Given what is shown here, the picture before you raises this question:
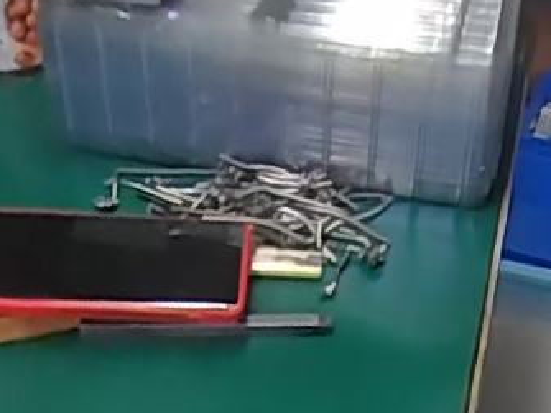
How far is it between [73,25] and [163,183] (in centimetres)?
10.7

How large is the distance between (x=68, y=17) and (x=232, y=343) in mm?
211

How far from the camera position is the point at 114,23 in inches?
20.59

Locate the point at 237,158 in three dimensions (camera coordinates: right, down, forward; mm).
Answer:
(-23, -29, 566)

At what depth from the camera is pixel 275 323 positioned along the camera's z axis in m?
0.46

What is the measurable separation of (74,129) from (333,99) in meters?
0.16

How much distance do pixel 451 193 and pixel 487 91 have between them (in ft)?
0.24

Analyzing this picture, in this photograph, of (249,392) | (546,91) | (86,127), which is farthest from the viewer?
(546,91)

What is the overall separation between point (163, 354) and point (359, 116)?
17.8cm

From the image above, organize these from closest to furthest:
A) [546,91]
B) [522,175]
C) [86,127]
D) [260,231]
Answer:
[260,231]
[86,127]
[522,175]
[546,91]

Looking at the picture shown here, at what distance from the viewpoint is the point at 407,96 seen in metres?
0.51

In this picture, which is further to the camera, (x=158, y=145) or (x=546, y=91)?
(x=546, y=91)

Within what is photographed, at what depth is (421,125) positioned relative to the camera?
0.52 meters

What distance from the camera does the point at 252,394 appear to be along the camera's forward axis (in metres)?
0.47

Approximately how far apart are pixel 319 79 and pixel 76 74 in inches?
5.70

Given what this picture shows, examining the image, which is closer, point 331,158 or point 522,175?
point 331,158

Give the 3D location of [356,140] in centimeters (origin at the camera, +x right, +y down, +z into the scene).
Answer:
(4.8, -3.9, 54.5)

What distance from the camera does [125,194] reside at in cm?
56.0

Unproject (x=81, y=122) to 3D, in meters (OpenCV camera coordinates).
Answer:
(-0.119, -0.051, 0.569)

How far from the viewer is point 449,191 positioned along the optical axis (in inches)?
21.70

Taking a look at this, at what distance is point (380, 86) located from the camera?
0.51m

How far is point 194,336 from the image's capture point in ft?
1.51

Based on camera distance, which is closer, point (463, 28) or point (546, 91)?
point (463, 28)
